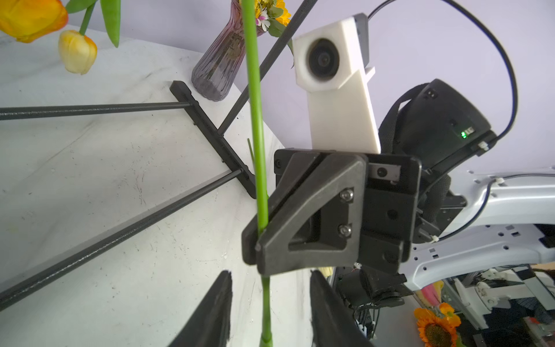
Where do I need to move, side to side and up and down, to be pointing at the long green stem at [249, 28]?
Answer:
0.008 meters to the left, then 0.099 meters up
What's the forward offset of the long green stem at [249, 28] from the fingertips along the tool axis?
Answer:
about 0.021 meters
